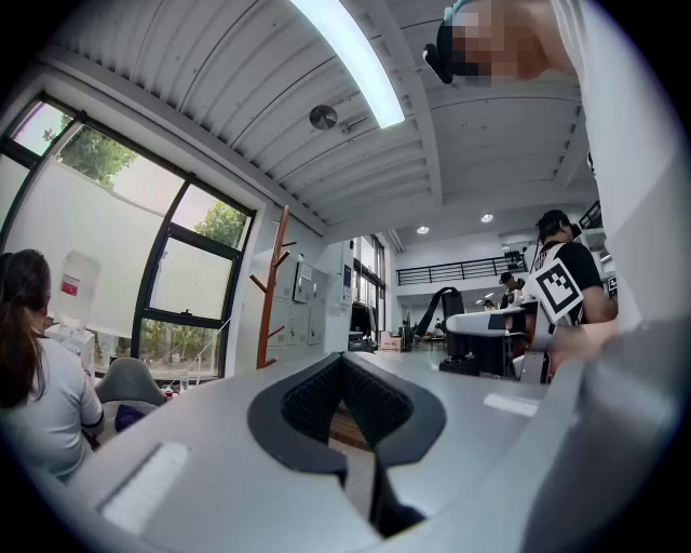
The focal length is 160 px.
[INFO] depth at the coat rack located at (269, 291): 0.61 meters.
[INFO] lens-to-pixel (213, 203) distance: 1.59 meters.
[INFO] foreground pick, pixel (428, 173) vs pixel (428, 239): Pixel (428, 173).
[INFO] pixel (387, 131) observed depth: 1.28 meters.
